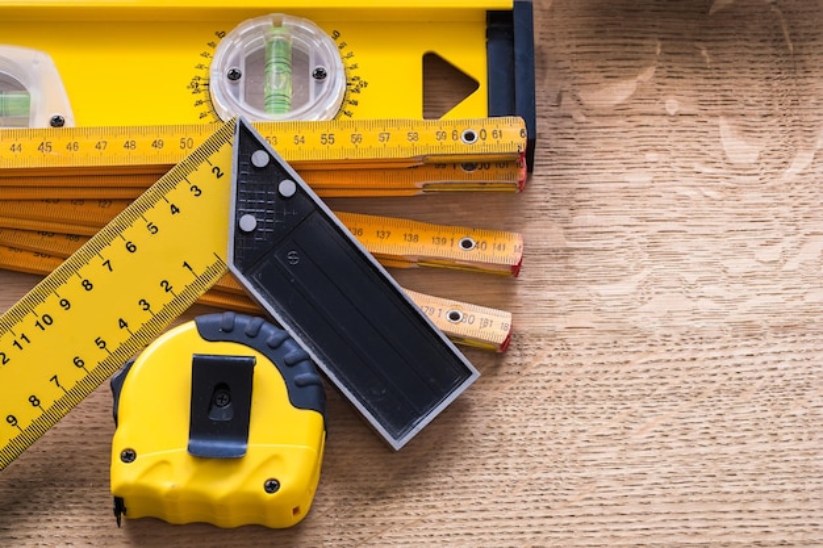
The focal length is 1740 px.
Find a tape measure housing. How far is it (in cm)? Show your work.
Location: (208, 421)
Edges: (113, 492), (313, 368)
Size in pixels = sqrt((313 - 113)^2 + (492 - 368)^2) = 235 px
Physical size ≈ 7.6 cm
Depth = focal length * physical size / size in pixels = 1740 * 7.6 / 235 = 56.3 cm
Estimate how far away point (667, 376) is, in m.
0.595
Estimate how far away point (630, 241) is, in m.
0.614
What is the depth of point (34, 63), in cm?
62.0
